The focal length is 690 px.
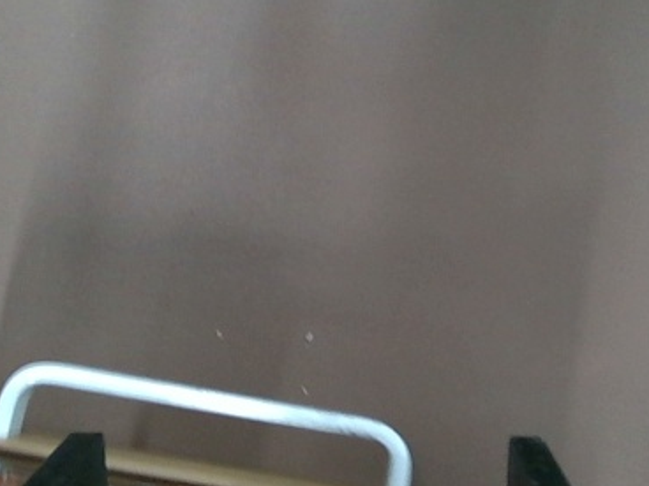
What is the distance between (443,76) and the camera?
1.424 feet

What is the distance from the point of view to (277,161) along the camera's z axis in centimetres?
43.1

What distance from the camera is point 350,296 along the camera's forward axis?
1.403 feet

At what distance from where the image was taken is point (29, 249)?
0.428 metres

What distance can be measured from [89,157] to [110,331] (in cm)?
10.9

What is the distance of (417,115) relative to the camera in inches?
17.04

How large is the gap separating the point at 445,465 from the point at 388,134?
0.686 feet

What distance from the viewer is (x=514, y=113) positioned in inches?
17.05

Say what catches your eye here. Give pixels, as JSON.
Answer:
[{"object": "handle", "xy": [205, 402]}]

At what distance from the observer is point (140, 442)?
422 millimetres

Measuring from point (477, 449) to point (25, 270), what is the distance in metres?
0.300

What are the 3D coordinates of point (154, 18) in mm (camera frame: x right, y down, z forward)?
(-109, -144, 435)

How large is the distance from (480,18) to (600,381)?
0.802 feet

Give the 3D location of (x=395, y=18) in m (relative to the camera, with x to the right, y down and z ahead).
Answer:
(0.047, -0.146, 0.436)

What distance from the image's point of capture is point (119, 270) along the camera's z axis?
0.428m
